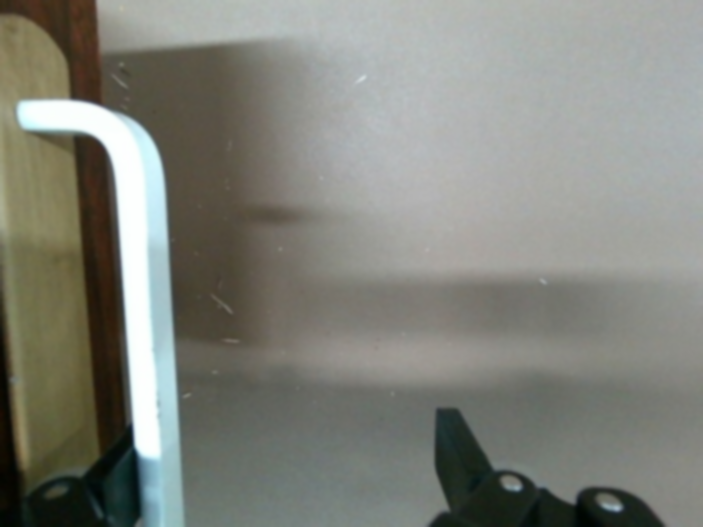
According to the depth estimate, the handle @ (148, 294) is 11.1 cm from the camera.
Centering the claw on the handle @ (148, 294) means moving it 3.5 cm left and 5.6 cm up.
